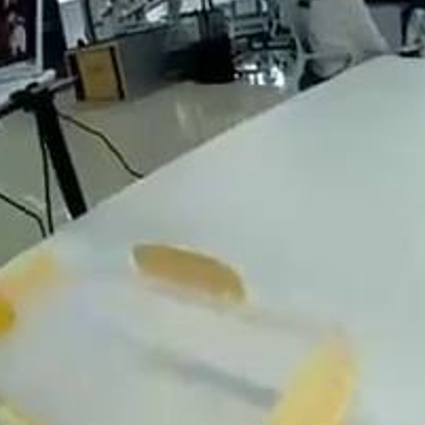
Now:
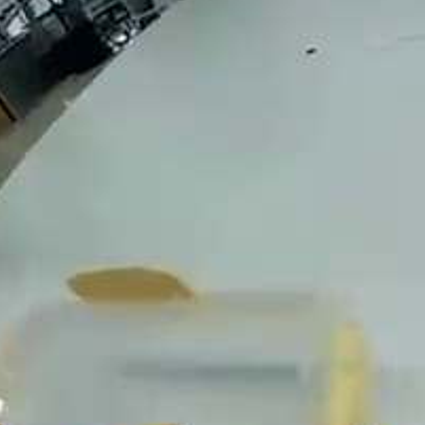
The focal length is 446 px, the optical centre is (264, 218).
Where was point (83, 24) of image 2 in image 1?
[221, 38]
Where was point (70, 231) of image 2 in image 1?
[335, 268]
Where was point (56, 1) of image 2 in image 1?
[204, 5]
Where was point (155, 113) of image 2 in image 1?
[419, 168]
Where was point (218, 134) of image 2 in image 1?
out of view
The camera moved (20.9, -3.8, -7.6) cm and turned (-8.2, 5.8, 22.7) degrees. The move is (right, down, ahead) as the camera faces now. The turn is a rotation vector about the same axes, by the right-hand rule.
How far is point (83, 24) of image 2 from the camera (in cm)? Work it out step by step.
In image 1: (221, 38)
Lens distortion: too large to triangulate
Depth by eye ~ 383.1 cm
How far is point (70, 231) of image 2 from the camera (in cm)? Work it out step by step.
In image 1: (335, 268)
Lens distortion: too large to triangulate
Depth by eye ~ 40.4 cm
